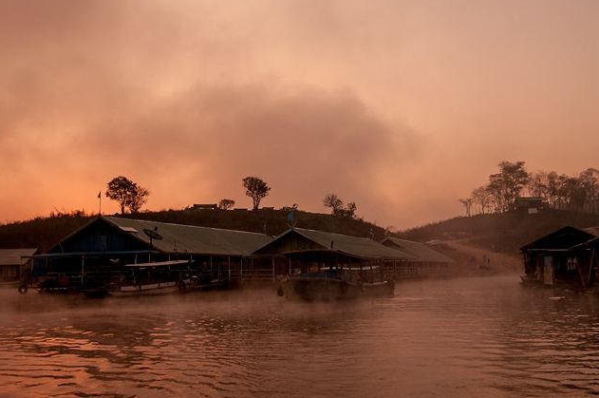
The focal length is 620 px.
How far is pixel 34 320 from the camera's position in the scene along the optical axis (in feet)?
86.8

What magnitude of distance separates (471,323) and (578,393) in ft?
38.3

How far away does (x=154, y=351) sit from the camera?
1638 cm

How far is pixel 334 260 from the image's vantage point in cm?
4195

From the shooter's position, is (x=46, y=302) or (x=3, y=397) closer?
(x=3, y=397)

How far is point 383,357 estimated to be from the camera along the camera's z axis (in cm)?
1459

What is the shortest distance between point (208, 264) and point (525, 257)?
29275mm

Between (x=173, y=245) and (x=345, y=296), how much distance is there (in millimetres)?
17209

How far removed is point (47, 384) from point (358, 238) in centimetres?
5760

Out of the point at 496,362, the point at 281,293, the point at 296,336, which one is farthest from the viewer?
the point at 281,293

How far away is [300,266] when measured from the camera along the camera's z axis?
57.5 meters

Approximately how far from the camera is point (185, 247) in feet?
161

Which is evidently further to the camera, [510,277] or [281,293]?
[510,277]

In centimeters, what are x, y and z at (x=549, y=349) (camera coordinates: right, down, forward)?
(614, 369, 1500)

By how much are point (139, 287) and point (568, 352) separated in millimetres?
31557

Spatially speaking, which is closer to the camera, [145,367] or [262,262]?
[145,367]

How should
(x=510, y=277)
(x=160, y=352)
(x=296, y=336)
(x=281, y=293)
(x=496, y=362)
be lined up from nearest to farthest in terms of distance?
(x=496, y=362)
(x=160, y=352)
(x=296, y=336)
(x=281, y=293)
(x=510, y=277)

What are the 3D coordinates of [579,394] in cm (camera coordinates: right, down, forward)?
(463, 324, 1007)

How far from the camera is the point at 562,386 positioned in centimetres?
1075

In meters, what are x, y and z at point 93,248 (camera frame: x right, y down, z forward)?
(-15.84, 3.84, 49.11)

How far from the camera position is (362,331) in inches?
793

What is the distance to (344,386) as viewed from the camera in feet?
37.3

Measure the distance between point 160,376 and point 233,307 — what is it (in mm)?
19888
